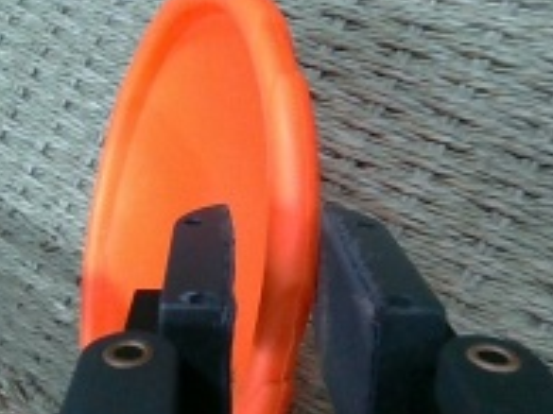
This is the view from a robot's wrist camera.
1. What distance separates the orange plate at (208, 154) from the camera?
19.0 centimeters.
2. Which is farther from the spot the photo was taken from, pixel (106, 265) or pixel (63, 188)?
Pixel (63, 188).
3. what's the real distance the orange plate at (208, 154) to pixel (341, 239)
10.2 centimeters.
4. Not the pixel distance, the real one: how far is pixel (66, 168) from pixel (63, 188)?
0.9 centimeters.
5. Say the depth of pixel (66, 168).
25.1 centimeters.
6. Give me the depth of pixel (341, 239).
9.5 centimeters.
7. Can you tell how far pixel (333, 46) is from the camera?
22.7 centimeters.
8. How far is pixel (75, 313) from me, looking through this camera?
23.5 centimeters.
